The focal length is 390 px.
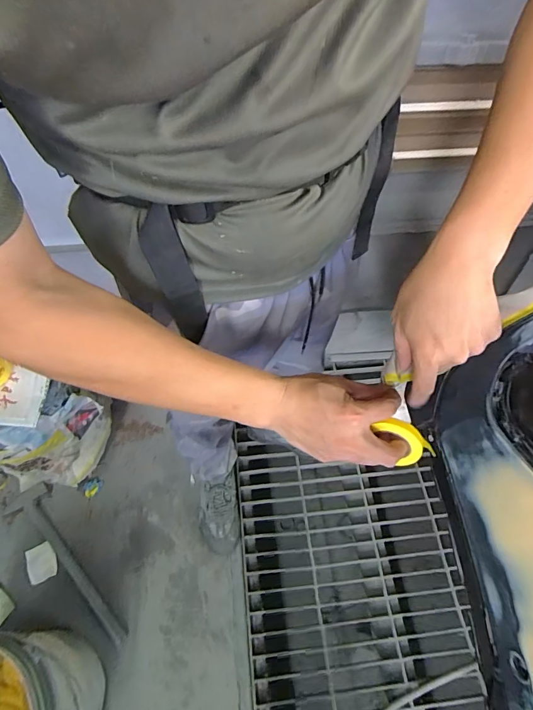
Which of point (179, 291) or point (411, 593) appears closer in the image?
point (179, 291)

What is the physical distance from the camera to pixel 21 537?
3.165 ft

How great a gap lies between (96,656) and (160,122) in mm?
1063

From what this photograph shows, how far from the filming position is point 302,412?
1.249 ft

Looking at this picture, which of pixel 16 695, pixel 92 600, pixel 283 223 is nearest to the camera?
pixel 283 223

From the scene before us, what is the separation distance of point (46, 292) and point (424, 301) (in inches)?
11.80

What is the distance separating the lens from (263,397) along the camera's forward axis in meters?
0.38

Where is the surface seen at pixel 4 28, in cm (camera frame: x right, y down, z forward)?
(-10.1, -12.7, 15.2)

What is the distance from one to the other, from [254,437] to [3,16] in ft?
3.54

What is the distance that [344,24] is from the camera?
0.732 feet

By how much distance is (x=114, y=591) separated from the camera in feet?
3.06

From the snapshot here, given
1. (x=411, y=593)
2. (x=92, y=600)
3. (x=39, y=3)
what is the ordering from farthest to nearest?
(x=411, y=593) → (x=92, y=600) → (x=39, y=3)

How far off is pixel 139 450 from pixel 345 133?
1.05m

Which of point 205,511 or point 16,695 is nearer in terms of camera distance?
point 16,695

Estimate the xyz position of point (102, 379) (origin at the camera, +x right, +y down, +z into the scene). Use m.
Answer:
(-0.127, 0.019, 0.302)

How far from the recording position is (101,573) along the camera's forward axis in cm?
95.0

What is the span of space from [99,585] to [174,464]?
0.33 meters

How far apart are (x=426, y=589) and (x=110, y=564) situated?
0.80 metres

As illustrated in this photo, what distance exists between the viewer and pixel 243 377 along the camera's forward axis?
36.8cm

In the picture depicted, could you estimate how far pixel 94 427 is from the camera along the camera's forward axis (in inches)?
39.69

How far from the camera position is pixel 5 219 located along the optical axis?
22.0 cm

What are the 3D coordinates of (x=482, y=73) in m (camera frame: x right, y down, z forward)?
(0.266, -0.347, 0.482)

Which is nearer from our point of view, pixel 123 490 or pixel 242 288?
pixel 242 288
